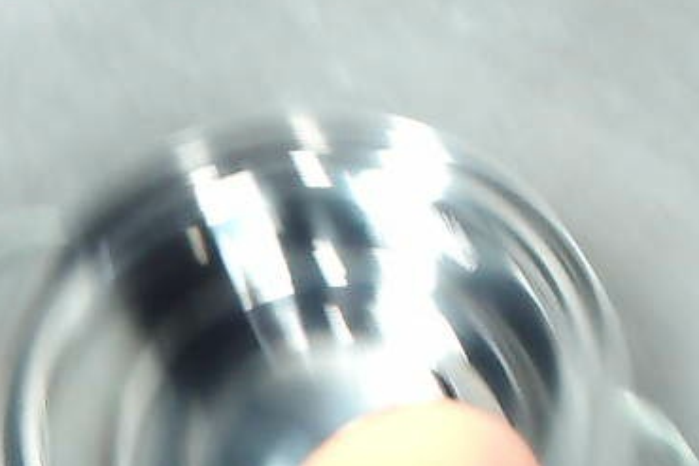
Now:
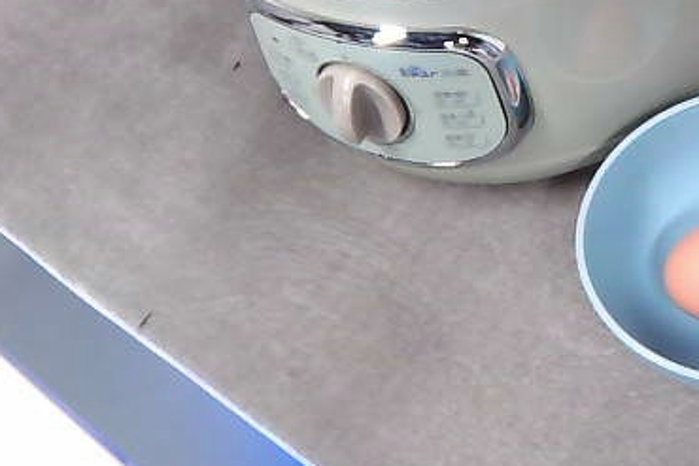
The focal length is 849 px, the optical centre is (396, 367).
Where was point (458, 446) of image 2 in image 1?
out of view
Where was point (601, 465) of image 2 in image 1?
out of view
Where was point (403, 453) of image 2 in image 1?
out of view
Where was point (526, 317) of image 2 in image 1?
out of view
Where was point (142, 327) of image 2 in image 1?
out of view
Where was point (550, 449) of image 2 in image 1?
out of view
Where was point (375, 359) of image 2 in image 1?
out of view
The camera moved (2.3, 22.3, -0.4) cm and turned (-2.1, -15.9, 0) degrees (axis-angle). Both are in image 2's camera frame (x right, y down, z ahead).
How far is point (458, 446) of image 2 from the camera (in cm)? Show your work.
Same point in image 1: out of view, so can't triangulate
Depth ≈ 36.6 cm
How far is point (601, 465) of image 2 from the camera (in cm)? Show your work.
Same point in image 1: out of view, so can't triangulate
Depth ≈ 34.6 cm
